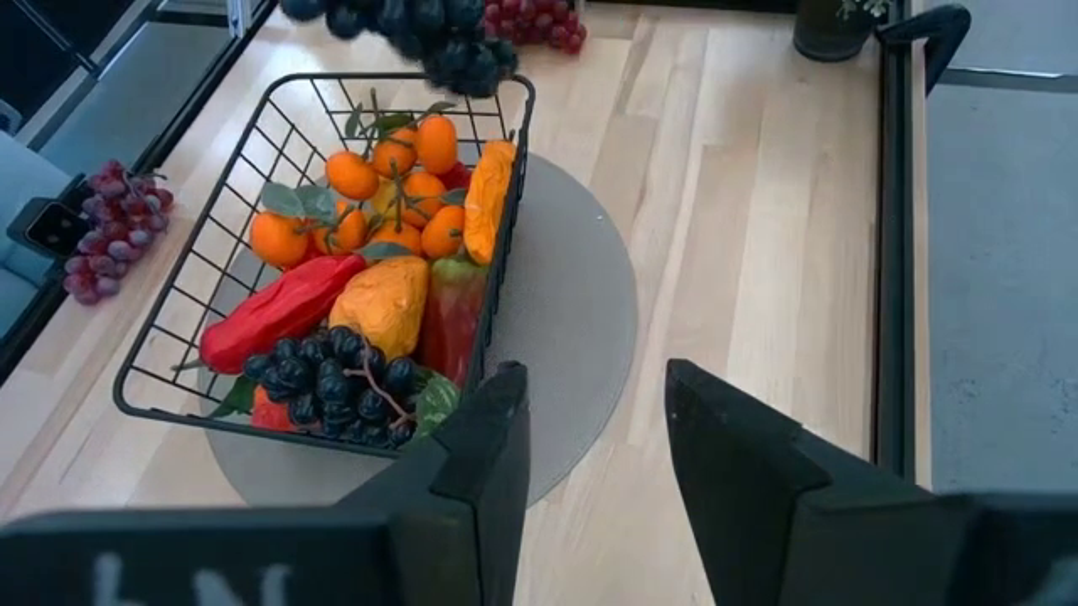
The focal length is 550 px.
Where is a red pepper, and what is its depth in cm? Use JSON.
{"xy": [278, 312], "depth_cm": 37.9}
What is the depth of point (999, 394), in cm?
110.9
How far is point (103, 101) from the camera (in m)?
1.970
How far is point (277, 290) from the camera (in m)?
0.387
